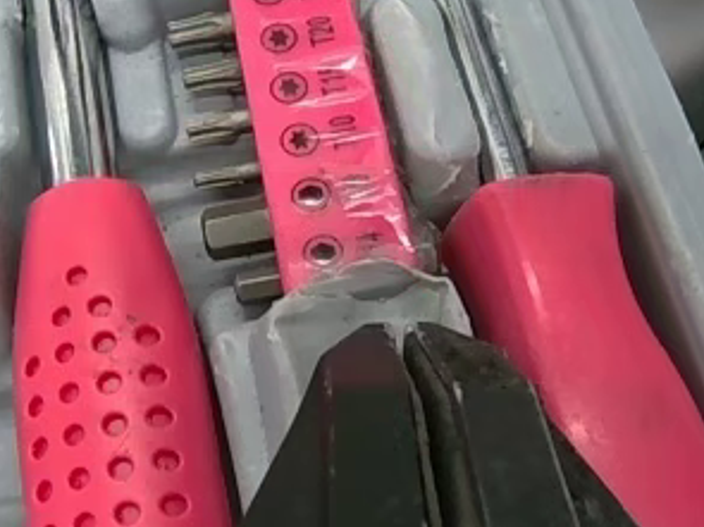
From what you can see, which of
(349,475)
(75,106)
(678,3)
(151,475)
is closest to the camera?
(349,475)

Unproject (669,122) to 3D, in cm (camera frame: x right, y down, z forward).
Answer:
(3.7, -1.6, 11.1)

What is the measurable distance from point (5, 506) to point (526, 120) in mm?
77

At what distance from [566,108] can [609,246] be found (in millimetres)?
21

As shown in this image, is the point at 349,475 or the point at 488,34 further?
the point at 488,34

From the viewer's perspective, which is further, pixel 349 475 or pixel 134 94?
pixel 134 94

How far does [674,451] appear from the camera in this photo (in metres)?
0.093

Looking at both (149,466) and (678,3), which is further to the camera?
(678,3)

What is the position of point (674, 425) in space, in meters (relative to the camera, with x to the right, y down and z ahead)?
(0.032, 0.016, 0.094)

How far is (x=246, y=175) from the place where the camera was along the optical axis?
116 millimetres

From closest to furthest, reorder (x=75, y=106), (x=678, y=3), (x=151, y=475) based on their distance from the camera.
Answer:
(x=151, y=475) → (x=75, y=106) → (x=678, y=3)

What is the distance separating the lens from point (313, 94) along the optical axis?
4.57 inches

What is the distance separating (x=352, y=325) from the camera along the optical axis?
0.104 meters

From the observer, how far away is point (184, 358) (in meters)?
0.103

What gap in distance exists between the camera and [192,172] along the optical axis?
0.399ft

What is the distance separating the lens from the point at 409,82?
11.7 centimetres

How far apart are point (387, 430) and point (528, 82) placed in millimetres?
58

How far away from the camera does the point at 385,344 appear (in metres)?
0.092

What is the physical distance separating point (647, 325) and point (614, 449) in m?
0.016

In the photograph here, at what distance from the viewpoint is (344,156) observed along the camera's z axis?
4.43 inches

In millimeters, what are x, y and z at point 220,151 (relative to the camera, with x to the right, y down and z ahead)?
(-17, -14, 121)

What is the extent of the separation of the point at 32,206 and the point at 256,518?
5.7 centimetres
